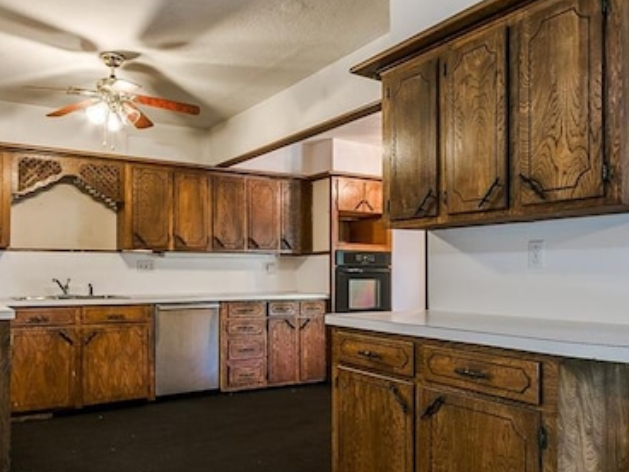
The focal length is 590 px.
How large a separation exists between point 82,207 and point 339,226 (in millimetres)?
2515

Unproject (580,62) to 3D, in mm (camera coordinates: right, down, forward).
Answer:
(904, -586, 2045)

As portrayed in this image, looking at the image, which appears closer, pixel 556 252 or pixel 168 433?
pixel 556 252

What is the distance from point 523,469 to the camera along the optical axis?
1.79m

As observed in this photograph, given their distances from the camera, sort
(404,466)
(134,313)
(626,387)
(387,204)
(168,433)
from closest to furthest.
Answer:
(626,387) → (404,466) → (387,204) → (168,433) → (134,313)

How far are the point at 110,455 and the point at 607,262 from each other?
2.97 meters

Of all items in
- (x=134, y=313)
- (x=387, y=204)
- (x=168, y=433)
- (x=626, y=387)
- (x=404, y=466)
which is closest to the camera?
(x=626, y=387)

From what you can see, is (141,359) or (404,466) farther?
(141,359)

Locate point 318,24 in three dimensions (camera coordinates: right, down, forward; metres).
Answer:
(0.03, -1.27, 3.63)

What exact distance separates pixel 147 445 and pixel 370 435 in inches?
76.9

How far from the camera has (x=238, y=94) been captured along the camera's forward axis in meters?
5.00

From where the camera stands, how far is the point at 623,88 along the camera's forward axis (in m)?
1.93

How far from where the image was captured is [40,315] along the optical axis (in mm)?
4633

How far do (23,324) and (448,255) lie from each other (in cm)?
342

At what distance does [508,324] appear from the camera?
88.2 inches

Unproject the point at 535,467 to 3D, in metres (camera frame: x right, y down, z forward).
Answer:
(0.67, 0.70, 1.76)

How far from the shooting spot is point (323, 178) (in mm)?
6160

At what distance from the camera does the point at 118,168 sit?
5.42 m

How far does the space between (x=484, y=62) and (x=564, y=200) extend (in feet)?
2.23

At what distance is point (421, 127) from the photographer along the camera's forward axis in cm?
271

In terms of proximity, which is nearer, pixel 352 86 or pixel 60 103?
pixel 352 86

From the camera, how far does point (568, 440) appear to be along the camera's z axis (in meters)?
1.73

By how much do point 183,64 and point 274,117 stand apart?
0.97 m
